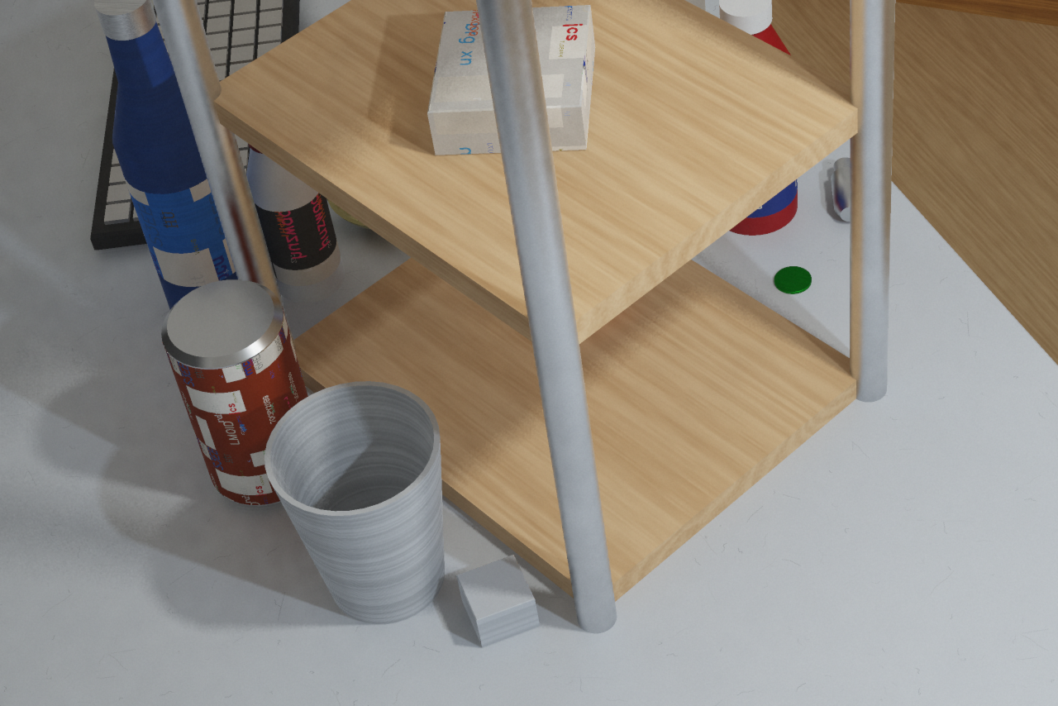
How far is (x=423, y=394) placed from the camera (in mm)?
1153

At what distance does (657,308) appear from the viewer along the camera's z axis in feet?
3.870

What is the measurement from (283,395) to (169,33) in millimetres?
203

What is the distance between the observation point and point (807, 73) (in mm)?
1004

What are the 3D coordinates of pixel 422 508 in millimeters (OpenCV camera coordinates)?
(-53, 78, 1001)

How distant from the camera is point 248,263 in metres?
1.125

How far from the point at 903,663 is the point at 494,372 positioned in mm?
296

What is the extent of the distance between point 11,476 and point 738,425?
0.424 m

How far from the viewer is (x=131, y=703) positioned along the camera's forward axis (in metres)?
1.045

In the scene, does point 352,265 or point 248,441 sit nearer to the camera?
point 248,441

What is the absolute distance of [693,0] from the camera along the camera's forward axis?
1275 millimetres

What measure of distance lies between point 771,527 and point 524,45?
398 millimetres

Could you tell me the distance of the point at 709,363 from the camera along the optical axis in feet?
3.754

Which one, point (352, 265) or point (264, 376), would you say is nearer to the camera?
point (264, 376)

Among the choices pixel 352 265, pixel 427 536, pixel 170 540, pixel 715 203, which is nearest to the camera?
pixel 715 203

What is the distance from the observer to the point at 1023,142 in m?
2.653

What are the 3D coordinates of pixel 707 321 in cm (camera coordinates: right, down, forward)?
(10.4, -1.8, 116.7)
